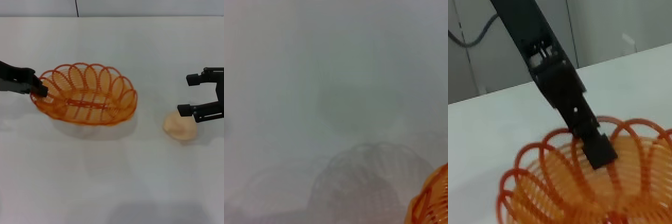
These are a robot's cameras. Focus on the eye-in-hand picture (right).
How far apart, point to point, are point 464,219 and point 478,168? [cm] 8.1 centimeters
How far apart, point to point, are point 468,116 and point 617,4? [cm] 90.6 centimeters
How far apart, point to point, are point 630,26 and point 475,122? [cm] 87.4 centimeters
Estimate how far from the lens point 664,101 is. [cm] 70.5 centimeters
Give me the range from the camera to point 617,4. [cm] 157.3 centimeters
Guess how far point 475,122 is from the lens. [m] 0.728 meters
